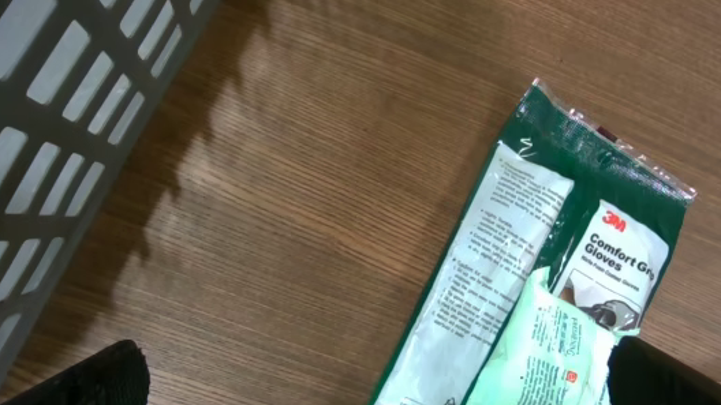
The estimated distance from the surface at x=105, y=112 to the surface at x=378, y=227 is 149 millimetres.
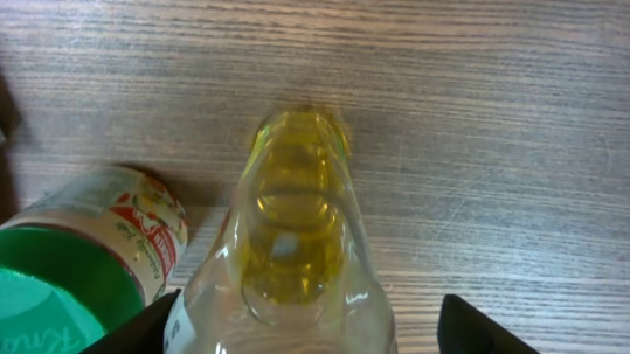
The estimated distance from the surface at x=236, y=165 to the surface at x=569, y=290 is 201 millimetres.
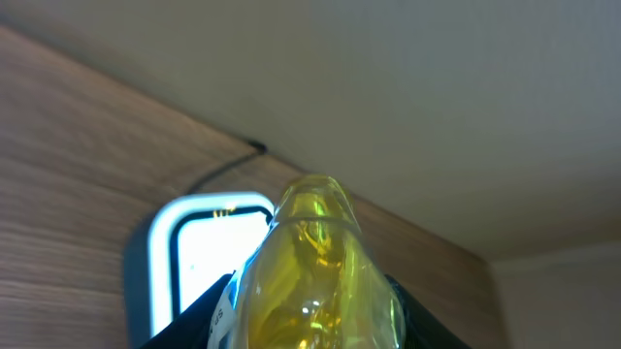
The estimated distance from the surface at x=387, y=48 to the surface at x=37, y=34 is 264 millimetres.
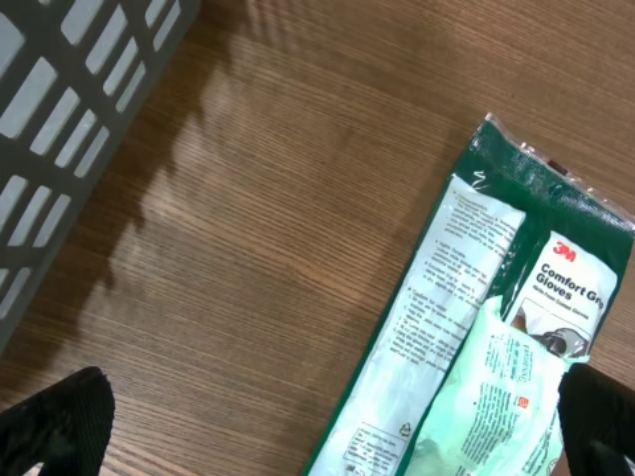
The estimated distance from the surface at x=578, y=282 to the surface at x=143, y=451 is 279 millimetres.
